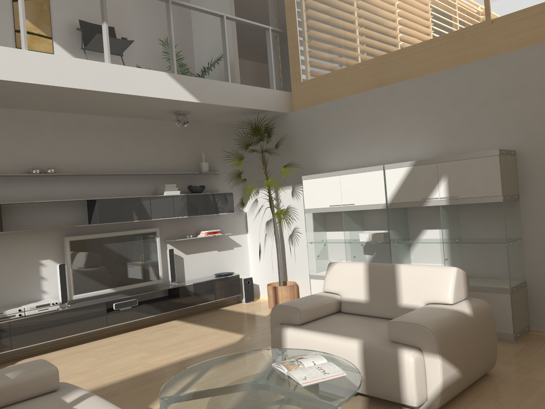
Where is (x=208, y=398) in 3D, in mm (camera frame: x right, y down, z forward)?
(-354, 1076, 2625)

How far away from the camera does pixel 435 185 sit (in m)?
4.71

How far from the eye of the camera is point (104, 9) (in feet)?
16.1

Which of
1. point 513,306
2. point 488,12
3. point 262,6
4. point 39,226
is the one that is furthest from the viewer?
point 262,6

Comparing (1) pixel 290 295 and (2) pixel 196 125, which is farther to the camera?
(2) pixel 196 125

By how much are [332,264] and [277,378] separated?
1.67 metres

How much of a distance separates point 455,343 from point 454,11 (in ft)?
11.7

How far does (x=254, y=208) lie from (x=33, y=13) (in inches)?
151

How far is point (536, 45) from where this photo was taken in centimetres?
435

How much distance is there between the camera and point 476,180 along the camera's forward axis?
442 cm

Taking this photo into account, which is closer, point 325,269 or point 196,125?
point 325,269

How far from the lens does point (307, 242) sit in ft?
19.7

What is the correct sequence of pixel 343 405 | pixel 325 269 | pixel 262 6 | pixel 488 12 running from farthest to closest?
1. pixel 262 6
2. pixel 325 269
3. pixel 488 12
4. pixel 343 405

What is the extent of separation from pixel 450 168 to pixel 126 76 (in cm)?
344

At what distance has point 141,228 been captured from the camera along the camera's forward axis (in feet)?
20.3

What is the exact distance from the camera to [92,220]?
18.5 feet

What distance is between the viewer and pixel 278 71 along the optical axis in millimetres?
6845

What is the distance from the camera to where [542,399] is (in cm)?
310

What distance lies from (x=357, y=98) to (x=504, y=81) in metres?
1.73

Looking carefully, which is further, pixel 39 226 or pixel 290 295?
pixel 290 295

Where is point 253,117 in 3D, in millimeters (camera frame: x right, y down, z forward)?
(-272, -1251, 6786)

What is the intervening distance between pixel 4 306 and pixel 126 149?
7.57ft

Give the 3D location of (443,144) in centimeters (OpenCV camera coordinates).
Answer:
(182, -64, 504)
